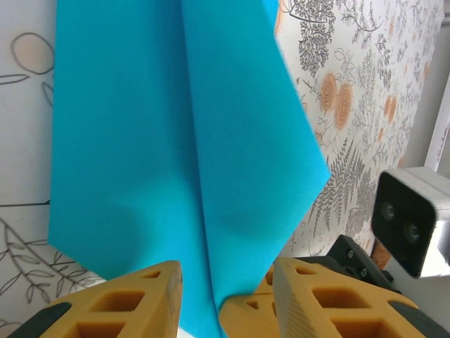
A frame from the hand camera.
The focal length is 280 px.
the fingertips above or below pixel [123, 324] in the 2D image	above
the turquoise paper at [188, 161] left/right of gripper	left
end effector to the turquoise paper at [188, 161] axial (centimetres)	2.9
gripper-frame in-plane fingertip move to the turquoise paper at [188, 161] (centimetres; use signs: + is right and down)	-1.5, -2.8
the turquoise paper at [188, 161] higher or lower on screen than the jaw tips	higher
